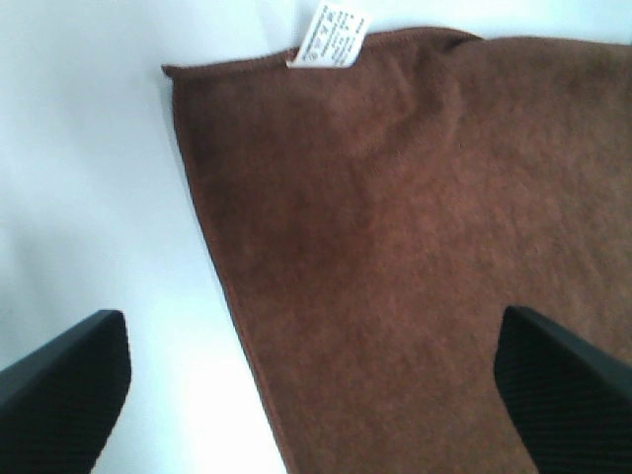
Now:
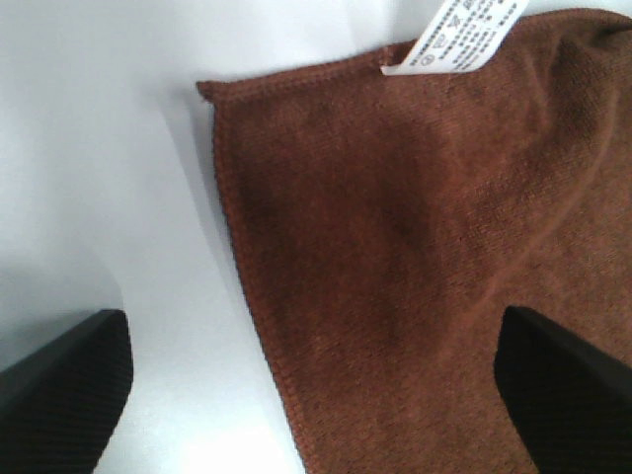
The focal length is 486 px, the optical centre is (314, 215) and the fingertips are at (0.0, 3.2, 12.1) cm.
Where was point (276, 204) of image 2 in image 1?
[216, 150]
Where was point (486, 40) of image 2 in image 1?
[350, 43]
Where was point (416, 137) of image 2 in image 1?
[312, 110]
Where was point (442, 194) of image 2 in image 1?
[335, 150]
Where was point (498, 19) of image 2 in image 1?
[354, 29]
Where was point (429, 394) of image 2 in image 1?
[332, 297]
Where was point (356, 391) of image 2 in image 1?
[277, 288]
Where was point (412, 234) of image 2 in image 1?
[314, 177]
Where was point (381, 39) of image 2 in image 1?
[287, 45]
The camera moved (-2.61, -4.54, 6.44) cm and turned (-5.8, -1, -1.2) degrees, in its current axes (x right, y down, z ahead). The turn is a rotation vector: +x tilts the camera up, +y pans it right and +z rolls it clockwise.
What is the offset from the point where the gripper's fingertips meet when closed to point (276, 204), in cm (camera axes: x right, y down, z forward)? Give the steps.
In image 1: (216, 150)
Lens distortion: small
Without the rotation = (216, 150) rotated by (5.8, 1, 1.2) degrees = (225, 97)
Parallax in y = 97 − 204 = -107 px
Pixels from centre = 97 − 215 = -118 px
Depth = (focal length × move down − pixels from centre × move ahead) / parallax = (486 × (-4.54) − (-118) × 6.44) / (-107) = (-2206.44 − (-759.92)) / (-107) = -1446.52 / (-107) = 13.5 cm
Right of the camera = (x − centre x) × depth / focal length = (276 − 314) × 13.5 / 486 = -1.1 cm
Down from the camera = (y − centre y) × depth / focal length = (204 − 215) × 13.5 / 486 = -0.3 cm
Offset = (right, down, depth) − fingertips = (-1.1, -0.3, 13.5) − (0.0, 3.2, 12.1) = (-1.1, -3.5, 1.4) cm
If I closed now, would that point be between the fingertips? no
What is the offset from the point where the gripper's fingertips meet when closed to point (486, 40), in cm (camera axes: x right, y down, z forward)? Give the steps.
In image 1: (350, 43)
Lens distortion: small
Without the rotation = (350, 43) rotated by (5.8, 1, 1.2) degrees = (365, -14)
Parallax in x = 365 − 486 = -121 px
Pixels from centre = 365 − 314 = 51 px
Depth = (focal length × move right − pixels from centre × move ahead) / parallax = (486 × (-2.61) − 51 × 6.44) / (-121) = (-1268.46 − 328.44) / (-121) = -1596.9 / (-121) = 13.2 cm
Right of the camera = (x − centre x) × depth / focal length = (486 − 314) × 13.2 / 486 = 4.7 cm
Down from the camera = (y − centre y) × depth / focal length = (40 − 215) × 13.2 / 486 = -4.8 cm
Offset = (right, down, depth) − fingertips = (4.7, -4.8, 13.2) − (0.0, 3.2, 12.1) = (4.7, -8.0, 1.1) cm
If I closed now, would that point be between the fingertips? no
